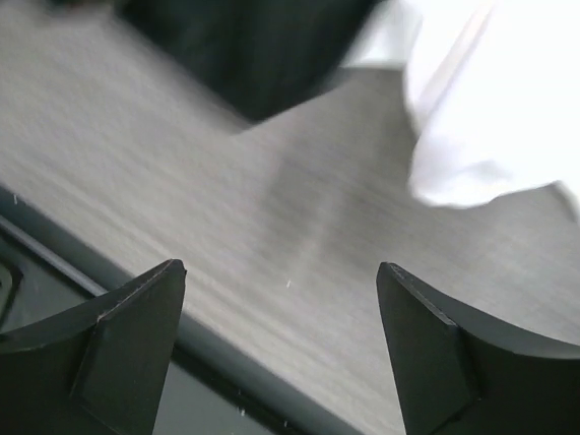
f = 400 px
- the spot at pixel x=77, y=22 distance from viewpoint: 25.5cm.
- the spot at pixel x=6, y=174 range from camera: 28.5cm.
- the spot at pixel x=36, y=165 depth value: 27.8cm.
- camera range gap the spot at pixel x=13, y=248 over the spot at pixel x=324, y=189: 6.1cm.
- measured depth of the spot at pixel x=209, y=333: 26.5cm.
